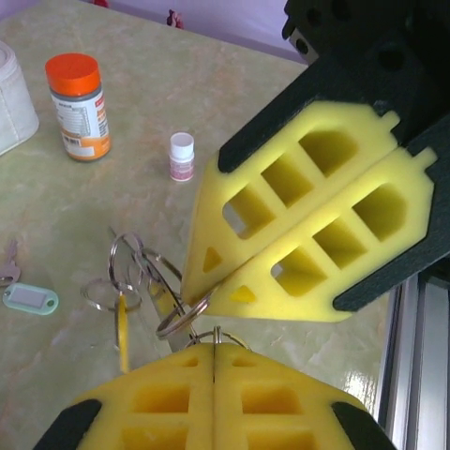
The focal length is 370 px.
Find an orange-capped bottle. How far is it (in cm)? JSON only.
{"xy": [73, 72], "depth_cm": 36.2}
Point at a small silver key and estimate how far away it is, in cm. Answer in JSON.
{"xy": [7, 276], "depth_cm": 33.4}
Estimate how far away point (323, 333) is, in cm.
32.7
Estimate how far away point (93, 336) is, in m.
0.308
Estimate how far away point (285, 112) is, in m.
0.082
